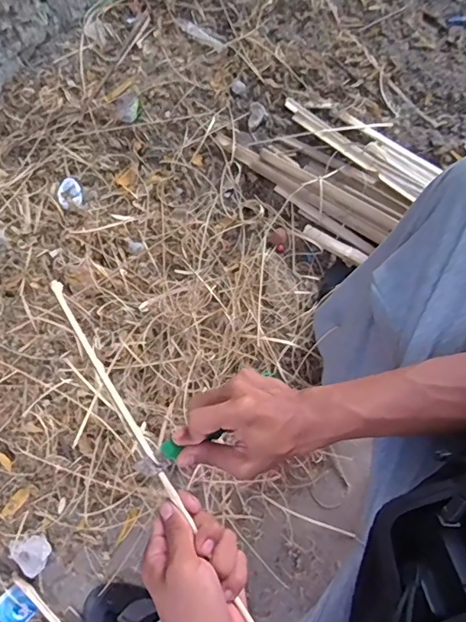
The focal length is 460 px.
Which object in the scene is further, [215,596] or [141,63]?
[141,63]

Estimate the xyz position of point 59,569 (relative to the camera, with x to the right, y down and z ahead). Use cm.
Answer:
(-28.8, 43.0, 77.3)

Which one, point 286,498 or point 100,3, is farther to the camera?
point 100,3

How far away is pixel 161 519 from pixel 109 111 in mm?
795

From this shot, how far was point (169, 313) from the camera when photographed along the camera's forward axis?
33.13 inches

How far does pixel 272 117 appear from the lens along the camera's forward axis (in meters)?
0.962

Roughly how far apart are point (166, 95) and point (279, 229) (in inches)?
14.22

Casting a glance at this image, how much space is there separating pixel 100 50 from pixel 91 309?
54.3 centimetres

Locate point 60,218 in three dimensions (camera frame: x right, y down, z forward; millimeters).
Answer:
(-329, -177, 889)

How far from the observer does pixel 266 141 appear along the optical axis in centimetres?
96.1

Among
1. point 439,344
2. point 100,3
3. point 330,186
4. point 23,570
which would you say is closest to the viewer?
point 439,344

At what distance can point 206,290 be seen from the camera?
840 millimetres

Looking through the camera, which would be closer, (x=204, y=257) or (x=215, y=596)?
(x=215, y=596)

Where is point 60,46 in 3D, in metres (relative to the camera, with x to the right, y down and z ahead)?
(-0.350, -0.537, 0.944)

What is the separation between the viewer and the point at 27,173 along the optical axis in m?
0.903

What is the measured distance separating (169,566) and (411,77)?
1.056 metres

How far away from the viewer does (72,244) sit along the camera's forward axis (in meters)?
0.867

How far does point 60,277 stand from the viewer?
0.857 metres

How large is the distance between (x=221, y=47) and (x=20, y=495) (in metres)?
0.974

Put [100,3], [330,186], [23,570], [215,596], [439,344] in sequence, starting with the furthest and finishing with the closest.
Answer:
[100,3] → [330,186] → [23,570] → [439,344] → [215,596]

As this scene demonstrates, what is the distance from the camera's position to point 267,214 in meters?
0.922

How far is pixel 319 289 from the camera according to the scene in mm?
889

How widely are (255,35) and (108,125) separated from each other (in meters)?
0.393
